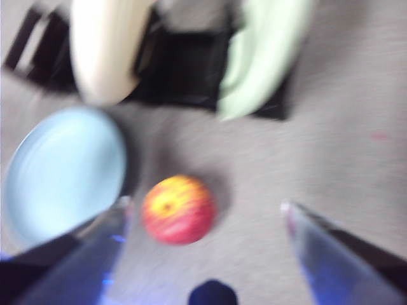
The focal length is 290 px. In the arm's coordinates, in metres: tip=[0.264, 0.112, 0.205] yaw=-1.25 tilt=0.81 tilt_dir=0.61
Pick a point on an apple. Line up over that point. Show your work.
Apple: pixel (179, 210)
Going straight down, the gripper lands at: (260, 243)
Gap right in the image: about -0.068 m
Gap up in the image: about 0.026 m
Image right, in the arm's axes = (cos(yaw), sin(yaw)) = (cos(-1.25), sin(-1.25)) = (0.315, -0.949)
Image up, in the arm's axes = (-sin(yaw), cos(yaw)) = (0.949, 0.315)
Move = gap right * image right + gap up * image up = -0.068 * (0.315, -0.949) + 0.026 * (0.949, 0.315) = (0.003, 0.073) m
Goal = tip + move = (0.264, 0.112) + (0.003, 0.073) = (0.267, 0.185) m
Length of the move = sqrt(0.003^2 + 0.073^2) = 0.073 m
Lined up to begin with (within 0.02 m)? 0.073 >= 0.02, so no
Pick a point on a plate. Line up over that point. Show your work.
Plate: pixel (64, 172)
Going straight down, the gripper lands at: (260, 243)
Gap right in the image: about -0.272 m
Gap up in the image: about 0.103 m
Image right, in the arm's axes = (cos(yaw), sin(yaw)) = (cos(-1.25), sin(-1.25)) = (0.315, -0.949)
Image up, in the arm's axes = (-sin(yaw), cos(yaw)) = (0.949, 0.315)
Move = gap right * image right + gap up * image up = -0.272 * (0.315, -0.949) + 0.103 * (0.949, 0.315) = (0.012, 0.291) m
Goal = tip + move = (0.264, 0.112) + (0.012, 0.291) = (0.276, 0.403) m
Length of the move = sqrt(0.012^2 + 0.291^2) = 0.291 m
Lined up to begin with (within 0.02 m)? 0.291 >= 0.02, so no
